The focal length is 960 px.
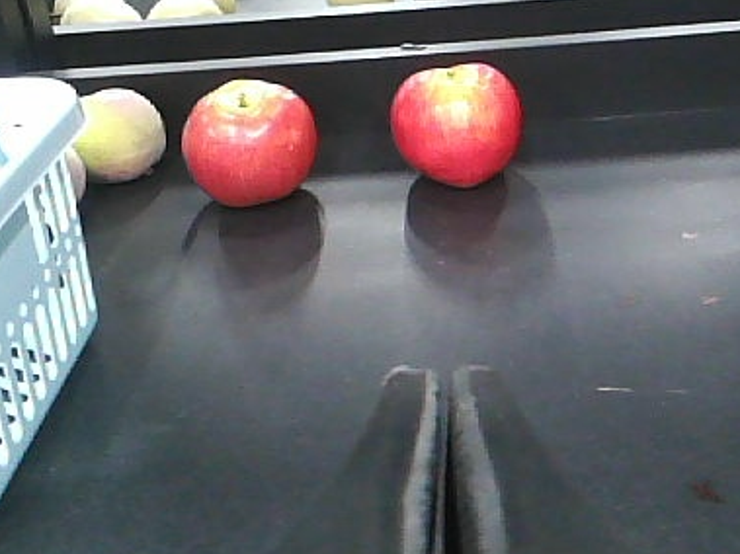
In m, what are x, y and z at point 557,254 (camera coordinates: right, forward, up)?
(0.126, 0.644, 0.015)

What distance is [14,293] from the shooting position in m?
0.496

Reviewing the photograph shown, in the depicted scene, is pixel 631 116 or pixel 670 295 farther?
pixel 631 116

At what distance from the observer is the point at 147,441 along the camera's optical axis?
53.0 cm

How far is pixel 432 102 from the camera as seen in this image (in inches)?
27.62

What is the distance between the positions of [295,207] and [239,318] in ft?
0.474

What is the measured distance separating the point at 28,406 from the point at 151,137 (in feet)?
1.080

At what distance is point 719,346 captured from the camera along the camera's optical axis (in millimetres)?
540

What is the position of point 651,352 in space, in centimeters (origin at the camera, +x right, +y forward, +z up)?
(15.9, 54.3, -4.3)

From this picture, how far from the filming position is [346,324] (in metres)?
0.602

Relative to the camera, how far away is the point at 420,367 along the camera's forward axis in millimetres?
558

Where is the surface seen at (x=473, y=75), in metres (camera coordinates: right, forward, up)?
(0.077, 0.713, 0.152)

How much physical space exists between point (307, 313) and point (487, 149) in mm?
192

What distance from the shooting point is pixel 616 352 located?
1.795 ft

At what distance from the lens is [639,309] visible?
0.579 metres

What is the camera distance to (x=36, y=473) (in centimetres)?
51.8

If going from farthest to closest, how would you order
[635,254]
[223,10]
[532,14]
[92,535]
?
[223,10]
[532,14]
[635,254]
[92,535]

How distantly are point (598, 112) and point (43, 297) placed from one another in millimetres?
494

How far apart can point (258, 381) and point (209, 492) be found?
86mm

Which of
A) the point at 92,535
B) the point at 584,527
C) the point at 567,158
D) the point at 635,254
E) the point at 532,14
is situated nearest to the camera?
the point at 584,527

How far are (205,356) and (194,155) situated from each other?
0.184 m

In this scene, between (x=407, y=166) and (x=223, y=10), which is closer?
(x=407, y=166)

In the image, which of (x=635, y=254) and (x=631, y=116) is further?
(x=631, y=116)
